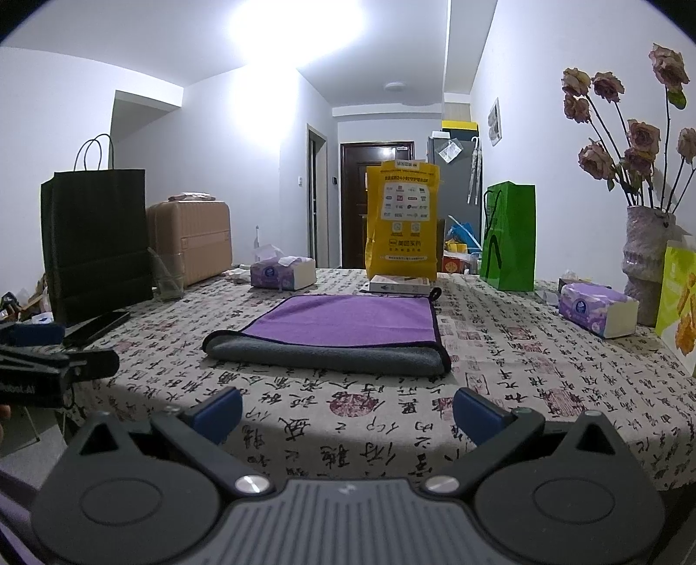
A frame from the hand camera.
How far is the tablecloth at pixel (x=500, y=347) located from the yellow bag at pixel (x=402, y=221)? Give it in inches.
17.3 in
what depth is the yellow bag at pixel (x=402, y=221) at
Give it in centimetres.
73.7 cm
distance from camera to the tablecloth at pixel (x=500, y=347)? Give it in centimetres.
39.1 cm
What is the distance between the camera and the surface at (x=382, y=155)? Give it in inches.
178.9 in
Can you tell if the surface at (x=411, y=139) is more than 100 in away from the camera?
yes
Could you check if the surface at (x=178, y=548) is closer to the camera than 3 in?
yes
